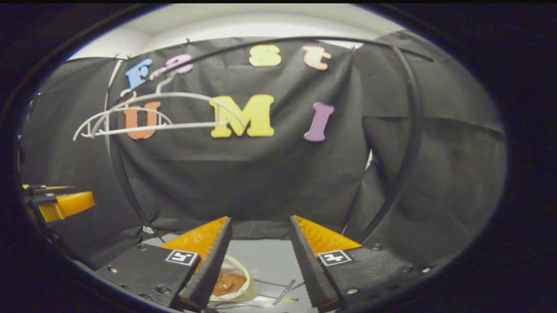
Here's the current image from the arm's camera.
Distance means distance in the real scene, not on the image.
**Question:** If I drew a straight line from pixel (187, 213) to pixel (323, 189), how long would it be? Use a full sentence.
**Answer:** The distance from pixel (187, 213) to pixel (323, 189) is 1.008 meters.

**Question:** By what amount is pixel (323, 189) deeper than pixel (243, 59)? Use a full sentence.
**Answer:** Taking pixel (243, 59) as the reference, pixel (323, 189) is farther away by 0.352 meters.

**Question:** How much farther into the scene does pixel (304, 191) lie than pixel (321, 72)? Use a full sentence.
**Answer:** The camera's distance to pixel (304, 191) is greater than its distance to pixel (321, 72) by 0.309 meters.

**Question:** Give me the range from the camera to pixel (187, 213). Use a full sentence.
**Answer:** The distance between the camera and pixel (187, 213) comes out to 0.934 meters.

**Question:** Pixel (356, 81) to pixel (304, 191), how far? Use a full sentence.
**Answer:** Measured point to point, pixel (356, 81) and pixel (304, 191) are 0.925 meters apart.

**Question:** So how far away from us is pixel (292, 170) in this picture? Use a full sentence.
**Answer:** Relative to the camera, pixel (292, 170) sits at a depth of 0.992 meters.

**Question:** Estimate how far from the lens pixel (356, 81) is. Use a full sentence.
**Answer:** Pixel (356, 81) appears at a camera distance of 0.751 meters.

